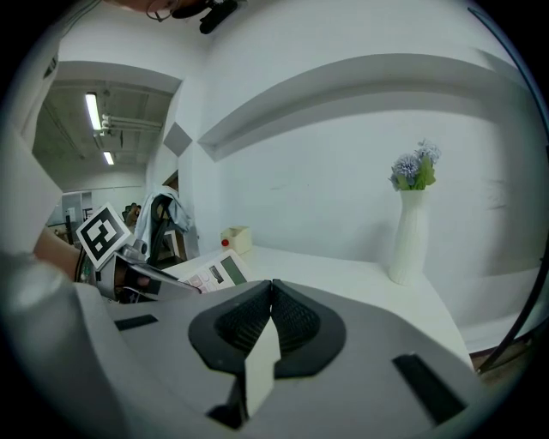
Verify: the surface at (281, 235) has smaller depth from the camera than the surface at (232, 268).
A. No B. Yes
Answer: A
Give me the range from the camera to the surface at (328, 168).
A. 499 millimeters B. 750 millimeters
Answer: A
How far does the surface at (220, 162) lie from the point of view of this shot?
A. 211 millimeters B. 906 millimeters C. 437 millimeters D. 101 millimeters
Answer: B
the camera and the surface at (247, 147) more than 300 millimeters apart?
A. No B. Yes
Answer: B
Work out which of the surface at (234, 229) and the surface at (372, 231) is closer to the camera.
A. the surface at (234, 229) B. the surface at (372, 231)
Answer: B
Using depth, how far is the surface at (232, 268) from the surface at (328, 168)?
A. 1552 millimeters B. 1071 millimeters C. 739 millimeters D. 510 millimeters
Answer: D
